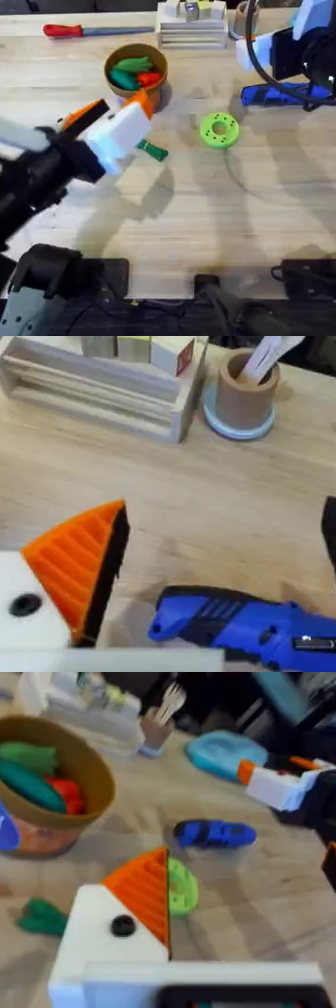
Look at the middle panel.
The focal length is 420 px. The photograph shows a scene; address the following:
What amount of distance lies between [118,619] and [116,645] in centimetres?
1.9

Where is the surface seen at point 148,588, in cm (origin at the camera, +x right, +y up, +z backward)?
(-1.6, -7.2, -36.2)

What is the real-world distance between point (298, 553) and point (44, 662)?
302 mm

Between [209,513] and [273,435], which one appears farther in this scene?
[273,435]

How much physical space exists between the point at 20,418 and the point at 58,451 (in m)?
0.055

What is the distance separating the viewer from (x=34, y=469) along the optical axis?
407 mm

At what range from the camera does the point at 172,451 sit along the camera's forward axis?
1.388 feet

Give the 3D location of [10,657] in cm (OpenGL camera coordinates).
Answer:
(-4.5, -4.5, -12.8)

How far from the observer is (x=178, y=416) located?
388 millimetres

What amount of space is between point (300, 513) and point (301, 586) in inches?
2.89

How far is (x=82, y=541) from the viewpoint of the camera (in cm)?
18.0

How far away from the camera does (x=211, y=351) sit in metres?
0.491

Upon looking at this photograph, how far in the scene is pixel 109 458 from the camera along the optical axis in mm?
416

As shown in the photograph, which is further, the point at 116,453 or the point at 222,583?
the point at 116,453

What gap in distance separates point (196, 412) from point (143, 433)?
0.065 m

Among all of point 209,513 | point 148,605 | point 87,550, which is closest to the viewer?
point 87,550

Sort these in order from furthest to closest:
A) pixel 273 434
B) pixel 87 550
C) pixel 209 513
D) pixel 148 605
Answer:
pixel 273 434
pixel 209 513
pixel 148 605
pixel 87 550

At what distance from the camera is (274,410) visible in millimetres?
454

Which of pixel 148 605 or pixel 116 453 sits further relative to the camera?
pixel 116 453

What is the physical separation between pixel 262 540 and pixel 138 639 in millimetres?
141

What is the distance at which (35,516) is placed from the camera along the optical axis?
386 mm

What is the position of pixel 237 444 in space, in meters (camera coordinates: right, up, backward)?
(0.073, 0.062, -0.432)

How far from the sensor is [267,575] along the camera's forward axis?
1.215 ft
